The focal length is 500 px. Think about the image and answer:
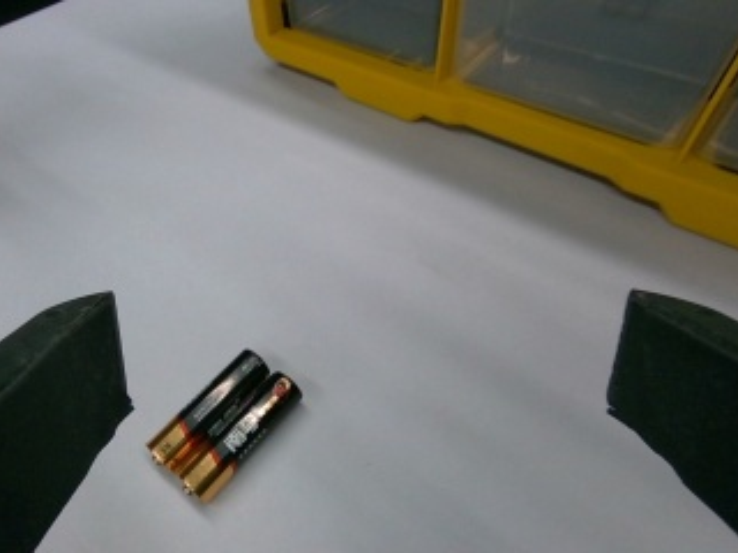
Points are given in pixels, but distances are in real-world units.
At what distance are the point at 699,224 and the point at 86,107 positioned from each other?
351mm

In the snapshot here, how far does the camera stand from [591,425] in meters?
0.18

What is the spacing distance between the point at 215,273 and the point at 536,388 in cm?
14.0

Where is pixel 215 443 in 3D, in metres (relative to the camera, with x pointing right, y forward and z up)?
(-0.052, 0.166, -0.057)

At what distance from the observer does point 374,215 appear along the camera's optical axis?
0.24 m

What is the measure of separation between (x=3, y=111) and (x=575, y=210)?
14.13 inches

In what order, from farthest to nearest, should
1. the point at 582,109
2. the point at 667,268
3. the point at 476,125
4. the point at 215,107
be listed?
1. the point at 215,107
2. the point at 476,125
3. the point at 582,109
4. the point at 667,268

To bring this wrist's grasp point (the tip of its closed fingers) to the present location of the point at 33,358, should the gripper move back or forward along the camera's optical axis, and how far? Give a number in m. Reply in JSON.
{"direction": "back", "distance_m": 0.049}

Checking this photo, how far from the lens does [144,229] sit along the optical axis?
0.24 metres

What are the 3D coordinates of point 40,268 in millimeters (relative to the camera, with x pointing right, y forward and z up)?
(-157, 224, 4)

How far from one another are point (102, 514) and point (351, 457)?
0.276 ft

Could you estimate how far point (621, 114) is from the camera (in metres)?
0.23

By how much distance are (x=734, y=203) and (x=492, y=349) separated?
0.384 ft

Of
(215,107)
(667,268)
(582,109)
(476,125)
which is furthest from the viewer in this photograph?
(215,107)

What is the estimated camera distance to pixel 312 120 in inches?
11.67

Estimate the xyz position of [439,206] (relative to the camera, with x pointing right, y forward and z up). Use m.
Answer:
(0.033, 0.248, 0.034)

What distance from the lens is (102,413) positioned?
0.08 meters

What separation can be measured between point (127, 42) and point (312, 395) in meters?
0.34

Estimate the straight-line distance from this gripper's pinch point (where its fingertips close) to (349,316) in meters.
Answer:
0.09

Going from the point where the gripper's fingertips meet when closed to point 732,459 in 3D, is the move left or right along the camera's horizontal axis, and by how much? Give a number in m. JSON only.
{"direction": "right", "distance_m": 0.054}

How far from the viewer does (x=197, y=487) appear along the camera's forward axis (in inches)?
6.16

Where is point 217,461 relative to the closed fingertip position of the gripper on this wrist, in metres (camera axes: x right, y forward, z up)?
(-0.048, 0.049, -0.055)

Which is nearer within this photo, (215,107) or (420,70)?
(420,70)

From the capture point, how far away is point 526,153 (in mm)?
273

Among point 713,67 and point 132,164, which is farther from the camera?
point 132,164

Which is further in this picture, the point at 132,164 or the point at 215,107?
the point at 215,107

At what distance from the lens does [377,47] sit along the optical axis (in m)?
0.29
